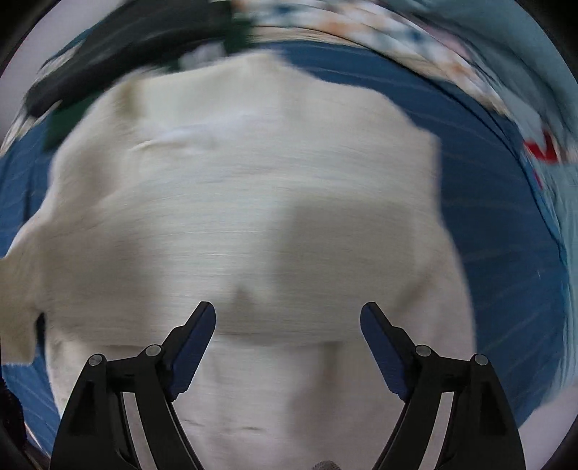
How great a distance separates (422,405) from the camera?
0.042 metres

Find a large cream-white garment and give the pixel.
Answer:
(253, 203)

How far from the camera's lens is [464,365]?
0.185 ft

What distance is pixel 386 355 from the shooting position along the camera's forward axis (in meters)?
0.076

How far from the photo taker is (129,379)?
49 millimetres

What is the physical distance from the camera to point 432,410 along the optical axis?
0.126 ft

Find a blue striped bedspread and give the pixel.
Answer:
(488, 217)
